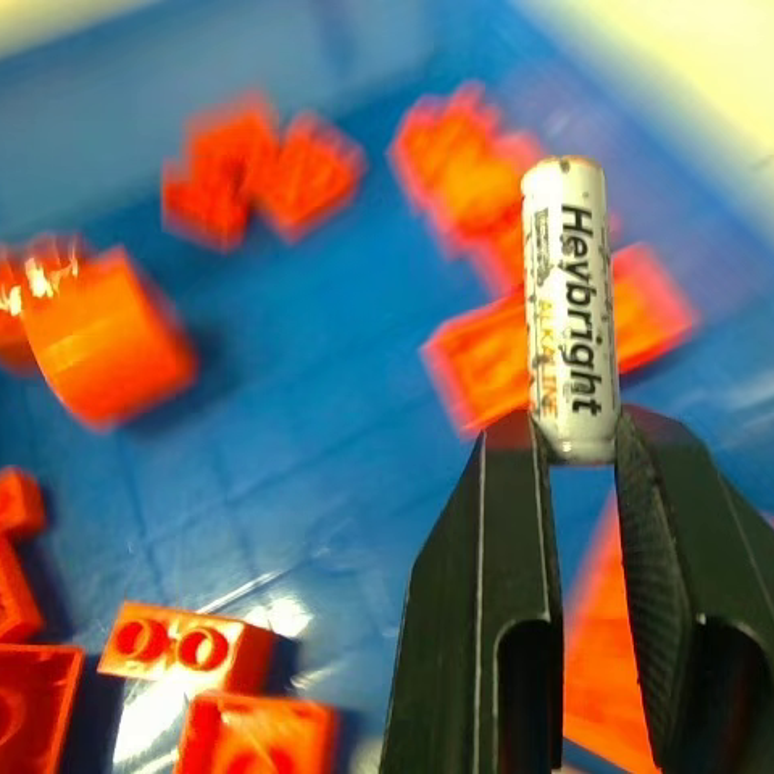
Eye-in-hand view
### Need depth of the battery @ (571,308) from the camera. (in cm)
Around 10.0 cm

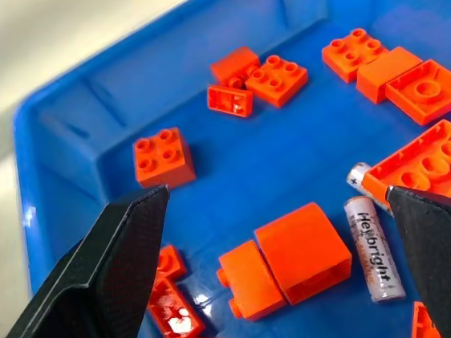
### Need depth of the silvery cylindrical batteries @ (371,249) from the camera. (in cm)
Around 14.4 cm

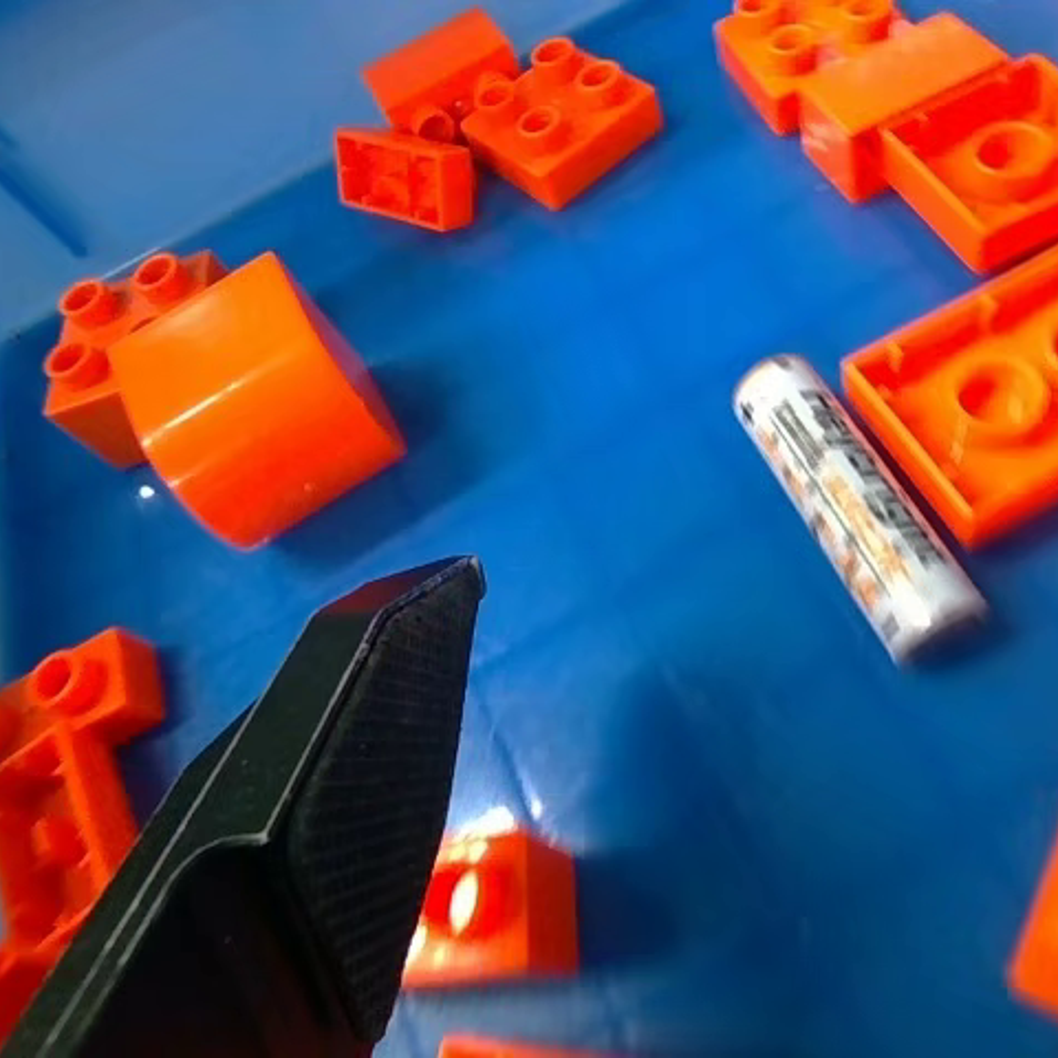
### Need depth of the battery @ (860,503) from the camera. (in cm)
Around 12.0 cm

